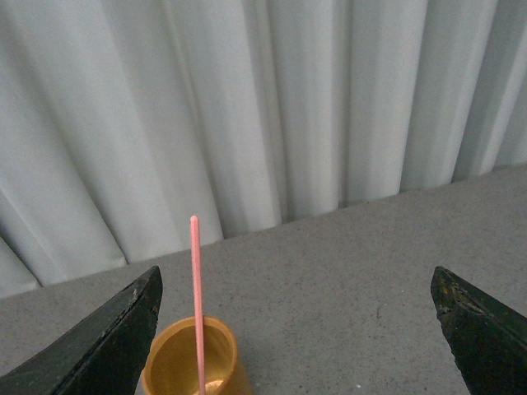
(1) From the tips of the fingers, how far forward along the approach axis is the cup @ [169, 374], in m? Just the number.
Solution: 0.103
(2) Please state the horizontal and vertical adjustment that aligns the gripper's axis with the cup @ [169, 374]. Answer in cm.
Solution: 9.5 to the left / 21.7 down
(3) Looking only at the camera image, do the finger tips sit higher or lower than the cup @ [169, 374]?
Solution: higher
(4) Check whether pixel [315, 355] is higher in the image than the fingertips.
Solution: no
